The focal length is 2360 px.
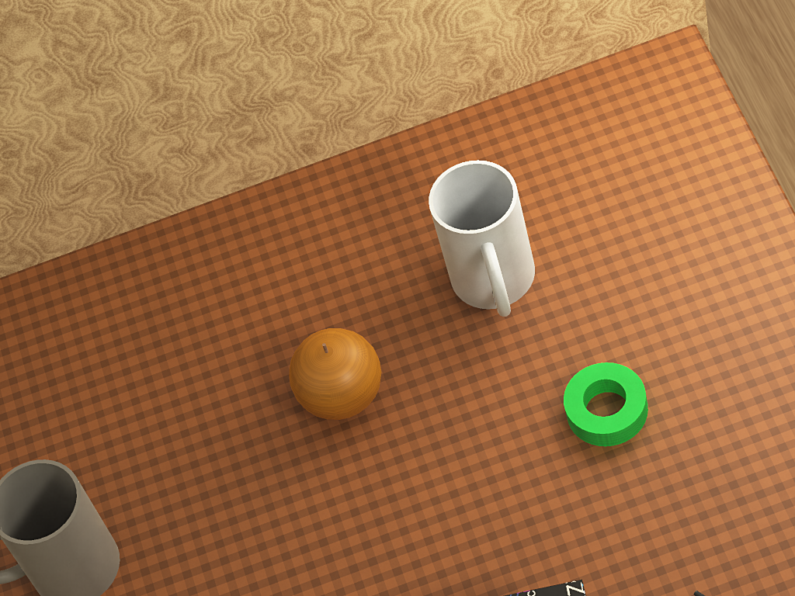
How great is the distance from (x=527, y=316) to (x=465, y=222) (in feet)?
0.288

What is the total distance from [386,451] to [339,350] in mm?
86

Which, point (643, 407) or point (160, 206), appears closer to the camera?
point (643, 407)

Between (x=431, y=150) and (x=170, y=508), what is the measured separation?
0.369 m

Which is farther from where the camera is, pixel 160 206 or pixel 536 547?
pixel 160 206

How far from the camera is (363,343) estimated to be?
1764 mm

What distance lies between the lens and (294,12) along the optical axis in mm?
1783

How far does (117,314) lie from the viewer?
1882 mm

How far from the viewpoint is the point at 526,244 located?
179.5cm

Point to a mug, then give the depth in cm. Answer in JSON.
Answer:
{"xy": [487, 252], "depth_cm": 174.1}

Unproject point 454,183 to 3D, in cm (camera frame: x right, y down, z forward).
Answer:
(4.3, -8.6, 178.5)

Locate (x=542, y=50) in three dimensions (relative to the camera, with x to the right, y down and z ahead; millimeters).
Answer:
(117, -200, 1906)

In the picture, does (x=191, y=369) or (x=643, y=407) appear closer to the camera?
(x=643, y=407)

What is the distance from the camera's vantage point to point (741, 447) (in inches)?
67.70

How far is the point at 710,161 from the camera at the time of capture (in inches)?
73.30

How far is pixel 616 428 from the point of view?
1724mm

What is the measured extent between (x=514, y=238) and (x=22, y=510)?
1.360ft

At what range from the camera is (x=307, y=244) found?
188.7 centimetres
